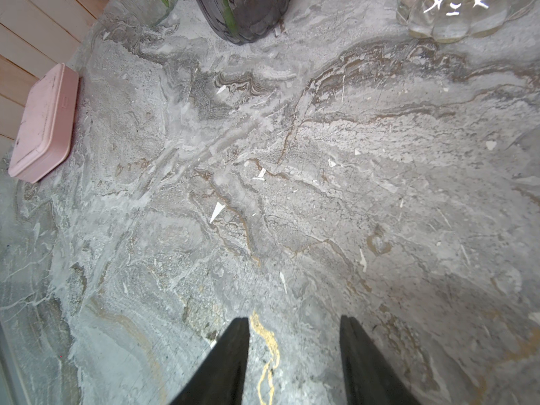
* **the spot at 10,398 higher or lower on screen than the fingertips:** lower
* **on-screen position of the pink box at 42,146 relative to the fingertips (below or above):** above
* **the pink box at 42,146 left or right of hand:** left
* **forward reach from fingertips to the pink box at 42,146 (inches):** 9.8
